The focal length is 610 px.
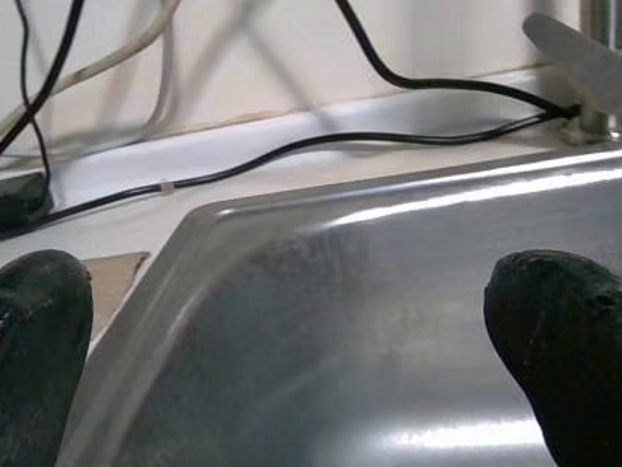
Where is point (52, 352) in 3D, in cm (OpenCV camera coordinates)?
(-3.4, 1.6, 7.6)

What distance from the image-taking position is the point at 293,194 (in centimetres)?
39.3

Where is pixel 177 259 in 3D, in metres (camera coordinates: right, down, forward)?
(-0.076, 0.015, 0.339)

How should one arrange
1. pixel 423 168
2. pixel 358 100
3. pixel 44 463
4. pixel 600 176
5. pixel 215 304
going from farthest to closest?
pixel 358 100, pixel 423 168, pixel 600 176, pixel 215 304, pixel 44 463

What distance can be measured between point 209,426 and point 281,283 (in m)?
0.10

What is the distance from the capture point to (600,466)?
0.08m

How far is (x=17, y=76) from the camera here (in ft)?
1.46

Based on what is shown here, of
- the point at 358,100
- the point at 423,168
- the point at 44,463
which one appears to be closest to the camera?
the point at 44,463

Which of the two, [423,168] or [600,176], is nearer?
[600,176]

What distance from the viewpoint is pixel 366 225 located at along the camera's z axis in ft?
1.19

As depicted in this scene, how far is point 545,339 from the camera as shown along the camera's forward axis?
0.09m

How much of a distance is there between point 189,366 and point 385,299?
0.473 feet

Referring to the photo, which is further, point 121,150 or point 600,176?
point 121,150

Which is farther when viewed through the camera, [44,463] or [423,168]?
[423,168]

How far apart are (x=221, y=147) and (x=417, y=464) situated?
0.849 ft

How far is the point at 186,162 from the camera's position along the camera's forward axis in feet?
1.49

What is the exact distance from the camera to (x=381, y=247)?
1.201 ft

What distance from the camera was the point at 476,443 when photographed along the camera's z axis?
399 mm

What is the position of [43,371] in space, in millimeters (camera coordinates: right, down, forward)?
(-33, 17, 72)

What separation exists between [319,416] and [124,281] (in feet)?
0.48

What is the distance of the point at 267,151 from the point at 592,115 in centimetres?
21.1

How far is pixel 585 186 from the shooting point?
35.0cm

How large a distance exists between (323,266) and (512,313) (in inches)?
10.41
